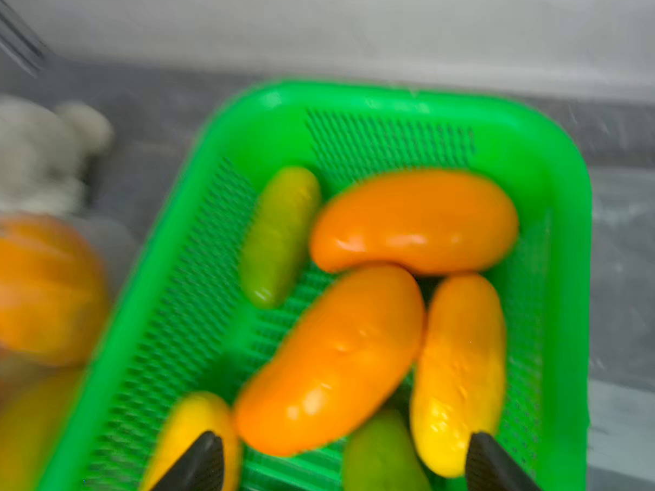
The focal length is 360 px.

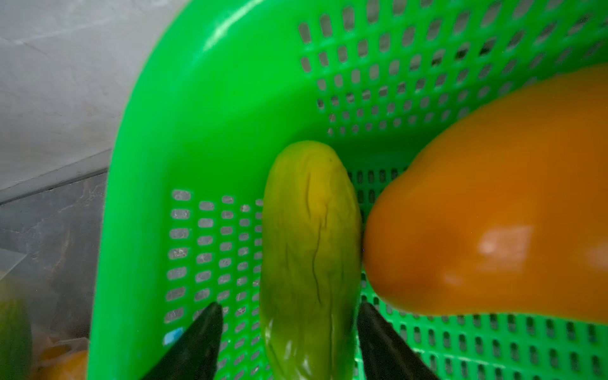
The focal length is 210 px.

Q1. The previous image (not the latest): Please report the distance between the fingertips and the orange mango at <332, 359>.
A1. 12.8 cm.

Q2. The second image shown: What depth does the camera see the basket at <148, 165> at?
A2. 7.7 cm.

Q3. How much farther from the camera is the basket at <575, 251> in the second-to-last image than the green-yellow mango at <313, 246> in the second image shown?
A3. 10.9 cm.

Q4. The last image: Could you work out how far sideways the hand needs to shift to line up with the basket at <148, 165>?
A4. Left 5.3 cm.

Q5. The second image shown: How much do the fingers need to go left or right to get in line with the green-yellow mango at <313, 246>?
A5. Right 0.7 cm.

